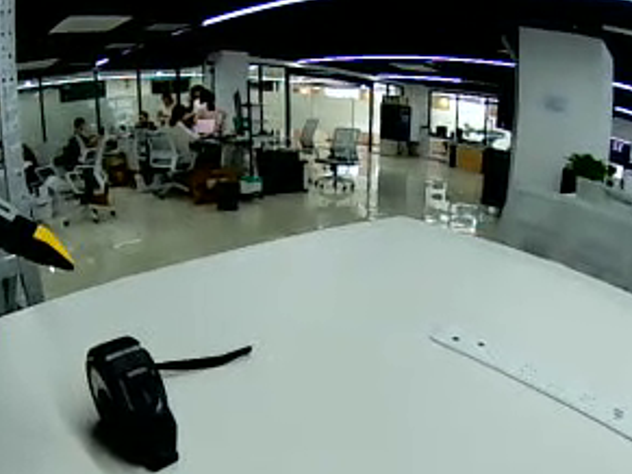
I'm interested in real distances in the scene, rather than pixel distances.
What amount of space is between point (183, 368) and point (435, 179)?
5644 mm

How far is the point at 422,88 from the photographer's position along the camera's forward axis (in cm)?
628.9

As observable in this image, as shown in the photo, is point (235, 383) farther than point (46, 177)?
No

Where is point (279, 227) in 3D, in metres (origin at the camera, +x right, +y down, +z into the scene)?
(-0.317, -0.086, 4.017)

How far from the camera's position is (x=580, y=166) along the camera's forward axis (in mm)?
3163

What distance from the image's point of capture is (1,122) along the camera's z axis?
0.877 metres

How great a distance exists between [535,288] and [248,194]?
4452 millimetres

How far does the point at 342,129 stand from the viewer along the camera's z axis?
6.030m

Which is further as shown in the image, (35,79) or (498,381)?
(35,79)

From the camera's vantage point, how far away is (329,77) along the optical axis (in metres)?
6.257

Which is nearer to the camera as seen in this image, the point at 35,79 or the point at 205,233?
the point at 205,233

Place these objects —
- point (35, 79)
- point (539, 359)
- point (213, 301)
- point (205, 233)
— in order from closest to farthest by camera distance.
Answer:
point (539, 359) → point (213, 301) → point (205, 233) → point (35, 79)

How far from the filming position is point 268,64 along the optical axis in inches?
244.13

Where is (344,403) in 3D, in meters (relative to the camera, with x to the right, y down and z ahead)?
(0.029, 0.155, 0.414)

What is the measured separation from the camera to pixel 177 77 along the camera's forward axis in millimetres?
5984

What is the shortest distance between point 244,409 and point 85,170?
4674mm

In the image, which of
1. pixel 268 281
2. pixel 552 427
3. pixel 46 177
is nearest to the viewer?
pixel 552 427

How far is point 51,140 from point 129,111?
113.9 centimetres

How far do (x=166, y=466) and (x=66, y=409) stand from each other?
136mm

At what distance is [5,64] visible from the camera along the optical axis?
835mm

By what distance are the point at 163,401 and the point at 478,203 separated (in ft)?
18.065

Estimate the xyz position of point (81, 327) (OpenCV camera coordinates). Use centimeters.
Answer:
(-30.4, 10.8, 53.3)

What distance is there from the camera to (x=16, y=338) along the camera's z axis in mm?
497
